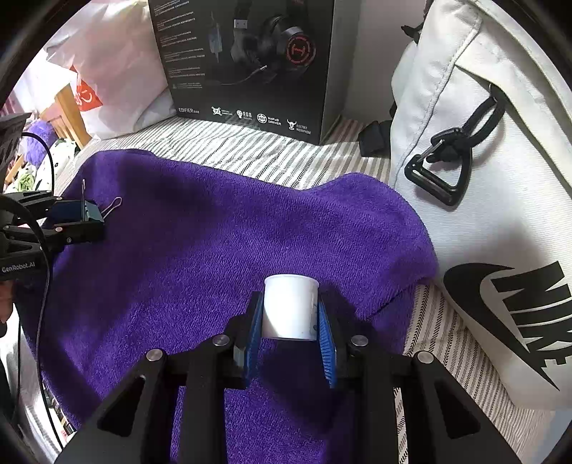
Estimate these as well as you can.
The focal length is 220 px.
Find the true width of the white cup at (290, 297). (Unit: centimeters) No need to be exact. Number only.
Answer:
3
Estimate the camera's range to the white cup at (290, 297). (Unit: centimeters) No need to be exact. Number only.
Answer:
10
